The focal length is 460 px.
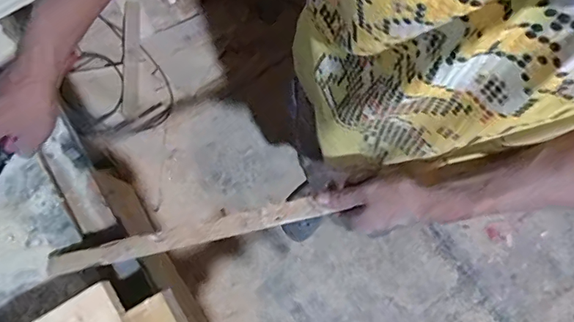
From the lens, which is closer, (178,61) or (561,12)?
(561,12)

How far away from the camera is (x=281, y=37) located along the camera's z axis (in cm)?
147.7

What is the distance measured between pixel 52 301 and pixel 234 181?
32.47 inches

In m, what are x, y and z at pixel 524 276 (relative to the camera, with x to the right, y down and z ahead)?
(0.714, 0.347, 1.363)

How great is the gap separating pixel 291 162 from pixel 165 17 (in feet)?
1.936

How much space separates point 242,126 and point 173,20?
38.8 centimetres

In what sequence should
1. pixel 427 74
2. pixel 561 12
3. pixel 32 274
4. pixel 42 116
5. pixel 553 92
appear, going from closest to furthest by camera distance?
pixel 561 12 → pixel 553 92 → pixel 427 74 → pixel 42 116 → pixel 32 274

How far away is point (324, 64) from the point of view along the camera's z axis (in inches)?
19.07

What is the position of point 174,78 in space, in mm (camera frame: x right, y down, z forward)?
(-336, -247, 1374)

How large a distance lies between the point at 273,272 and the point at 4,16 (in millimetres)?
947

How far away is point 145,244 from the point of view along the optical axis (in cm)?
56.5

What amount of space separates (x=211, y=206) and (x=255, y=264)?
0.216 metres

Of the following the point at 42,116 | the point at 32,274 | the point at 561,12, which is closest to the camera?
the point at 561,12

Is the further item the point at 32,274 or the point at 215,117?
the point at 215,117

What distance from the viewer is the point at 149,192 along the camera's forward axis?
4.381 feet

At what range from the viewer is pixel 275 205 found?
54.63 inches

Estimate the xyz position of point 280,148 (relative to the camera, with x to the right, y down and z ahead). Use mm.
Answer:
(-20, -38, 1428)

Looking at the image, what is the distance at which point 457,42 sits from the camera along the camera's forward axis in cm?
28.0

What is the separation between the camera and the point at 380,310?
1360 millimetres

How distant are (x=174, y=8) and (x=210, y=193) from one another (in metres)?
0.584

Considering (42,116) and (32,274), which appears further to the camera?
(32,274)

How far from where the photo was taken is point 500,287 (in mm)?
1359

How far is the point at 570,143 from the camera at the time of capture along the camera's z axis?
40.5 centimetres
